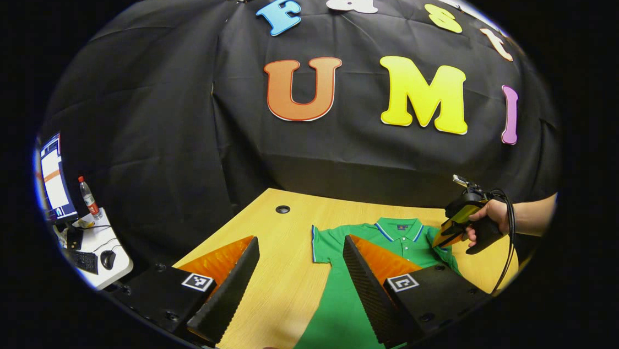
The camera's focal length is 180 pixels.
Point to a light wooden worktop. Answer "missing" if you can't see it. (280,275)
